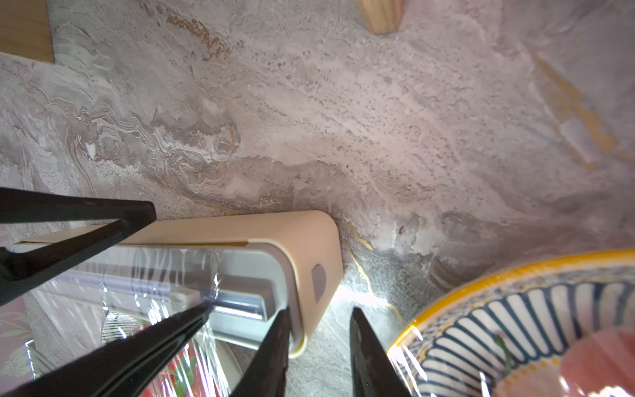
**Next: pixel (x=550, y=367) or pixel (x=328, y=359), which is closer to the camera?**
pixel (x=550, y=367)

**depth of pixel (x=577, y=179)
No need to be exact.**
about 4 in

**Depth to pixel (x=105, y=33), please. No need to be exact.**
about 8 in

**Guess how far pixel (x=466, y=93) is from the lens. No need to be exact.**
about 4 in

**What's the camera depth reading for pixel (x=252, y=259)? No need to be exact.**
about 4 in

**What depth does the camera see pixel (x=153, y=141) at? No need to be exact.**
about 8 in

